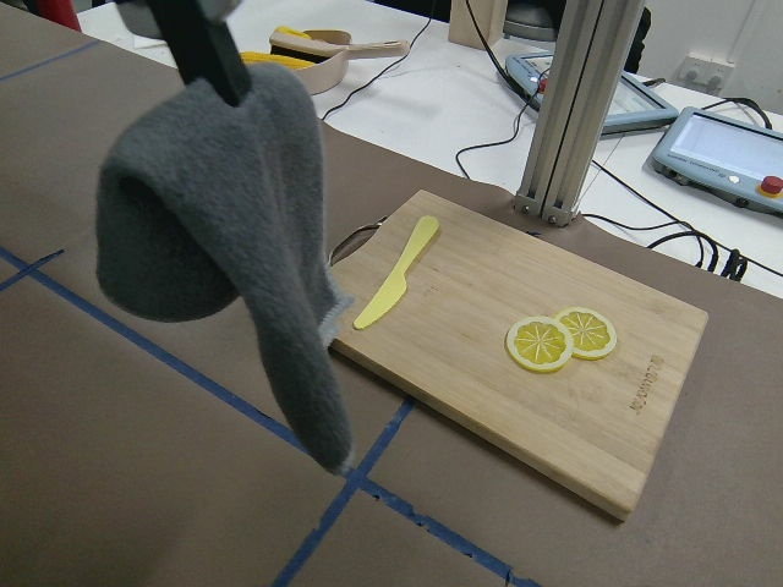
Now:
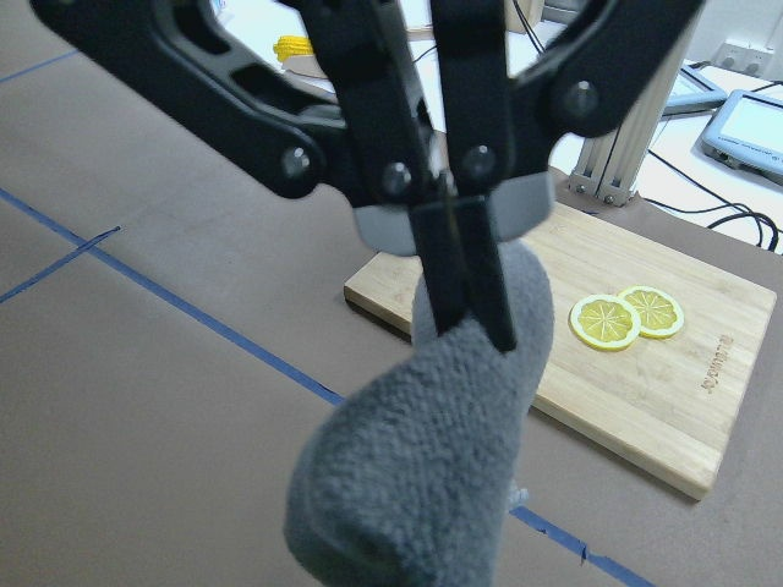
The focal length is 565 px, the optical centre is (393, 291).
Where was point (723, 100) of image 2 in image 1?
[675, 118]
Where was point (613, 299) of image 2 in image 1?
[549, 320]
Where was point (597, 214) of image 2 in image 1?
[539, 235]
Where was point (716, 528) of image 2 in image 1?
[638, 549]
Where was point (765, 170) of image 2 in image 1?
[712, 187]
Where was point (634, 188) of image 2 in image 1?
[576, 209]
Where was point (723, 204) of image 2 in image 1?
[671, 221]
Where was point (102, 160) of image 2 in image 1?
[49, 181]
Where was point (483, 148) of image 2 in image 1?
moved
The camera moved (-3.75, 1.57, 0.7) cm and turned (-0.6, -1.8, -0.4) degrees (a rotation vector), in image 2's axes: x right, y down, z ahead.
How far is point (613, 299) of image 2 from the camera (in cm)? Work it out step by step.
Match in image 1: (549, 320)
Lens distortion: small
Corrected for the turn = (549, 320) rotated by (0.6, 1.8, 0.4) degrees = (568, 315)
Shift in x = 568 − 613 = -45 px
Pixels from centre = 568 − 393 = 175 px
Depth = (focal length × move right − pixels from centre × move ahead) / shift = (565 × (-3.75) − 175 × 0.7) / (-45) = (-2118.75 − 122.5) / (-45) = -2241.25 / (-45) = 49.8 cm
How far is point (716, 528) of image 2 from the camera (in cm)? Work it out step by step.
Match in image 1: (638, 549)
Lens distortion: small
Corrected for the turn = (638, 549) rotated by (0.6, 1.8, 0.4) degrees = (656, 547)
Shift in x = 656 − 716 = -60 px
Pixels from centre = 656 − 393 = 263 px
Depth = (focal length × move right − pixels from centre × move ahead) / shift = (565 × (-3.75) − 263 × 0.7) / (-60) = (-2118.75 − 184.1) / (-60) = -2302.85 / (-60) = 38.4 cm
